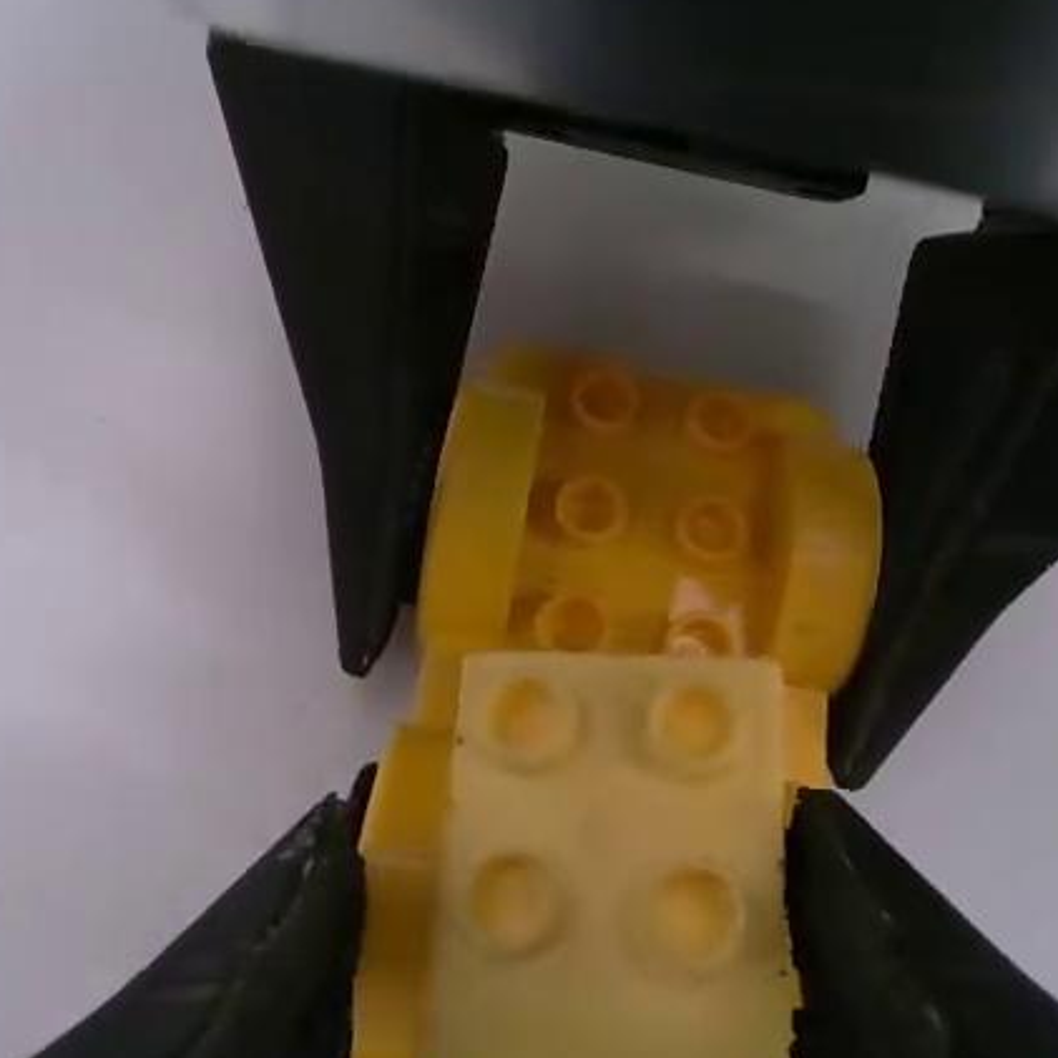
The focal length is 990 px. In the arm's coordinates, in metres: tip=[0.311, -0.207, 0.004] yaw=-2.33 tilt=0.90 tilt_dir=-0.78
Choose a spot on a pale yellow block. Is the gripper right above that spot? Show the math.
Pale yellow block: at (609, 893)
Going straight down, the gripper lands at: (554, 853)
Gap right in the picture: about 0.006 m
Gap up in the picture: about -0.004 m
Picture right, in the arm's axes = (cos(yaw), sin(yaw)) = (cos(-2.33), sin(-2.33)) = (-0.688, -0.725)
Picture up, in the arm's axes = (-sin(yaw), cos(yaw)) = (0.725, -0.688)
Move = gap right * picture right + gap up * picture up = 0.006 * (-0.688, -0.725) + (-0.004) * (0.725, -0.688) = (-0.007, -0.002) m
New position = tip + move = (0.311, -0.207) + (-0.007, -0.002) = (0.304, -0.209) m
Length of the move = sqrt((-0.007)^2 + (-0.002)^2) = 0.007 m
Lined up (within 0.02 m)? 0.007 < 0.02, so yes
